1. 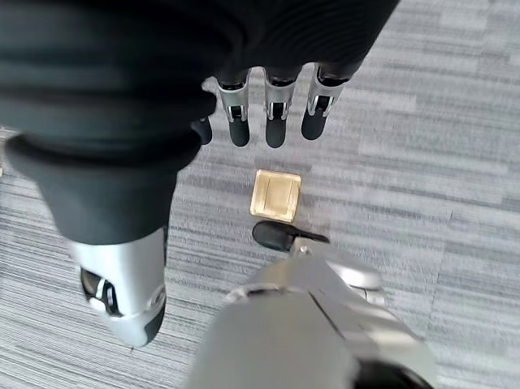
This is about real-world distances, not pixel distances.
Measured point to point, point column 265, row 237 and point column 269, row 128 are sixteen inches apart.
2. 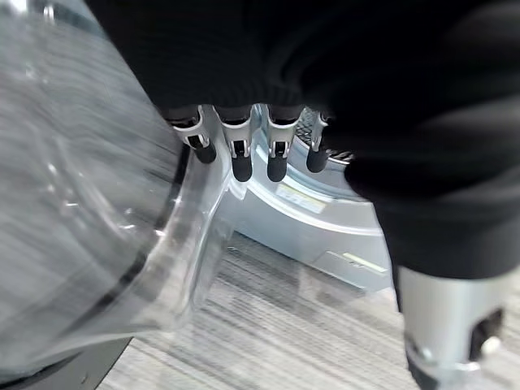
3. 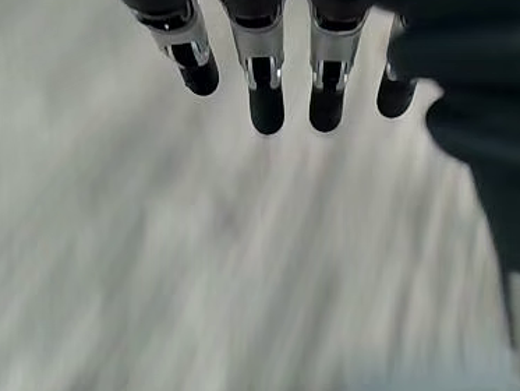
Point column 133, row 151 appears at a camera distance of twenty-seven inches.
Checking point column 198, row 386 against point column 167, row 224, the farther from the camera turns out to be point column 167, row 224.
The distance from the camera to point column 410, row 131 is twenty-nine inches.
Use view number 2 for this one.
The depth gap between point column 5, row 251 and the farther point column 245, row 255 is fifteen inches.
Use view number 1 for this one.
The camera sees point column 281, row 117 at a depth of seven inches.
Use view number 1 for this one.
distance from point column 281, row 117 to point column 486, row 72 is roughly twenty-six inches
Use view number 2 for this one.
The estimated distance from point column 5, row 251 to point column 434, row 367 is eleven inches.
